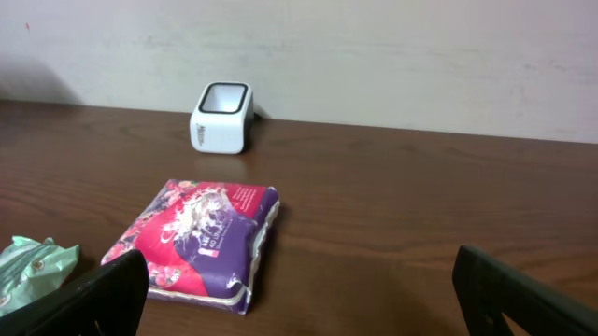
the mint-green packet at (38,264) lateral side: left
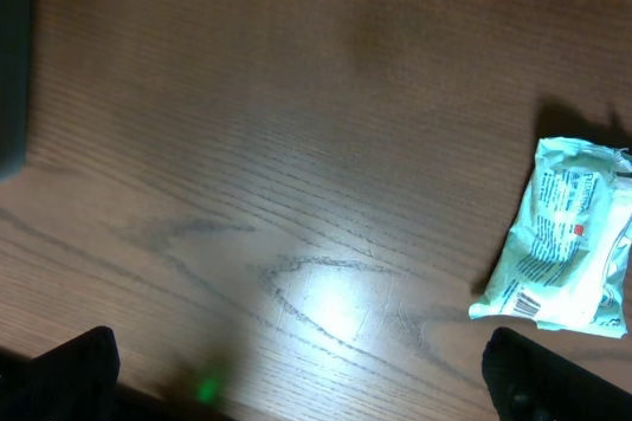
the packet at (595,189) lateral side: right
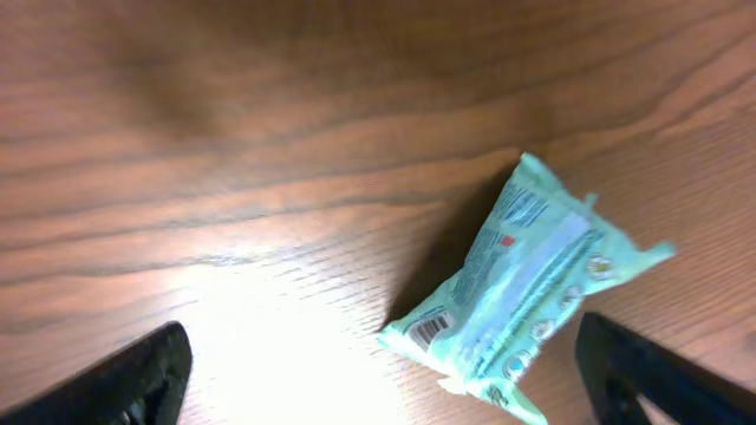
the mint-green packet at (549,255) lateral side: right
